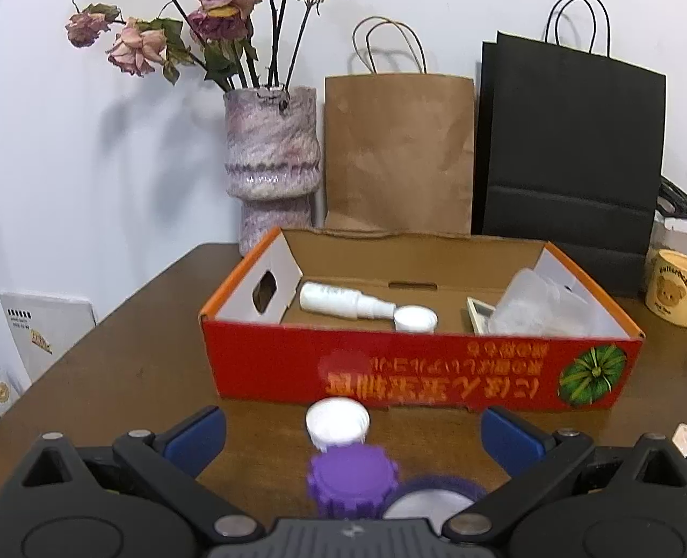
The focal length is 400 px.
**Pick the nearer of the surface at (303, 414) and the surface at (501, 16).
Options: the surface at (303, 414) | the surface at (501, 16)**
the surface at (303, 414)

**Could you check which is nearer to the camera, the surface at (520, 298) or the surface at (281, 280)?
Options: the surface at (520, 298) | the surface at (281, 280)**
the surface at (520, 298)

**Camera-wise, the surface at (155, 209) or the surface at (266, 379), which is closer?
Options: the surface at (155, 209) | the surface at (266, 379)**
the surface at (266, 379)

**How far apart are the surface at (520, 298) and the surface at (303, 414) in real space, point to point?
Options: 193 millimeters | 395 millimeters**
193 millimeters

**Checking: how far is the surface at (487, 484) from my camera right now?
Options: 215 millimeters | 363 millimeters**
215 millimeters

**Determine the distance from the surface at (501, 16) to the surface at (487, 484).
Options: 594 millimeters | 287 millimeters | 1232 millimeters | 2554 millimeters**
594 millimeters

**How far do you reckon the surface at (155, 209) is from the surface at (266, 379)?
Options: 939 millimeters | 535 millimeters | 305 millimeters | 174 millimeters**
535 millimeters

